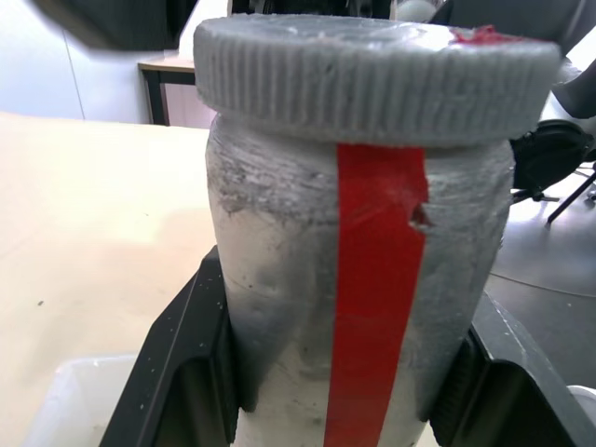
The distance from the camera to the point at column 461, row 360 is 2.5 in.
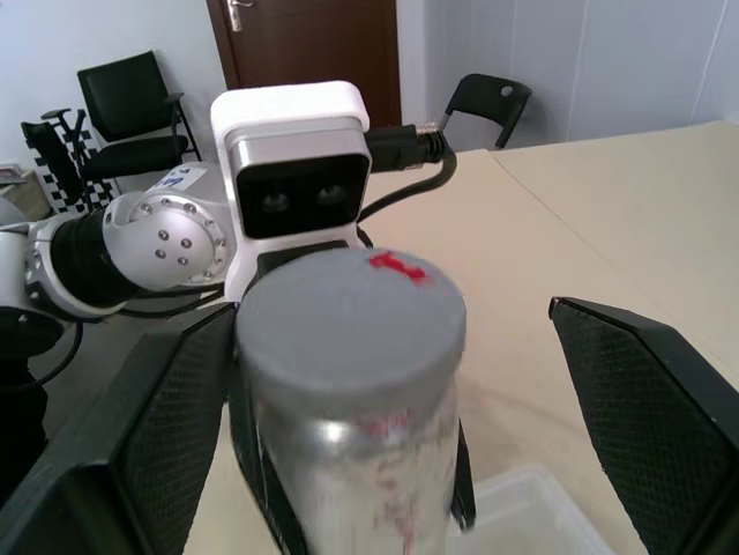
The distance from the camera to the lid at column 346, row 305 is 3.5 in.
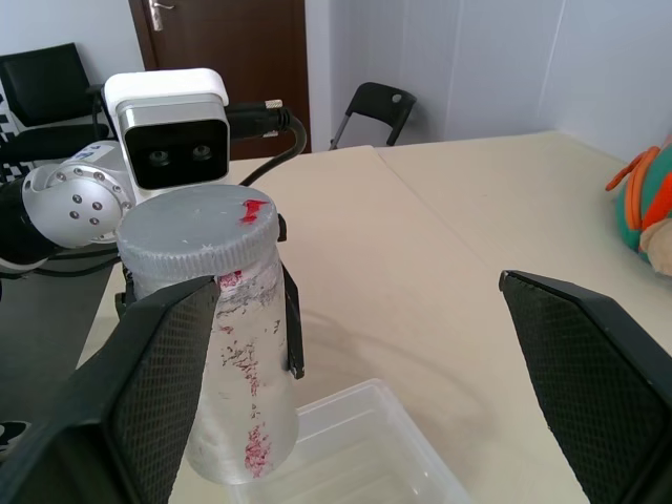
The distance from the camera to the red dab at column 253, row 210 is 5.7 in.
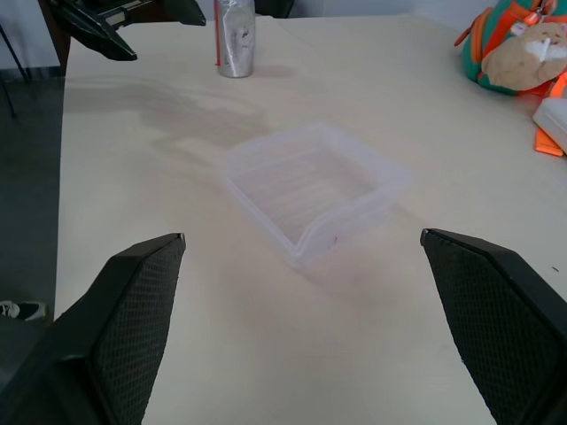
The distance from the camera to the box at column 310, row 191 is 12.2 in.
